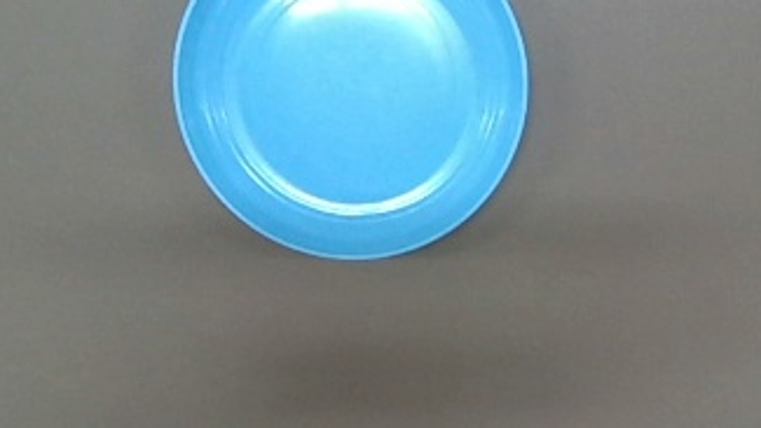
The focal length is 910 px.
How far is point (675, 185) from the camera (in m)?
0.549
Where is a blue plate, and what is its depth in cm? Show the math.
Pixel: (352, 50)
Edges: (174, 81), (528, 81)
Size in the image = 528 - 174 = 354 px
Physical size ≈ 19.7 cm
Distance from the camera = focal length · physical size / size in the image = 910 · 19.7 / 354 = 50.6 cm
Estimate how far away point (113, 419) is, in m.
0.568
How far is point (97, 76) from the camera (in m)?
0.522
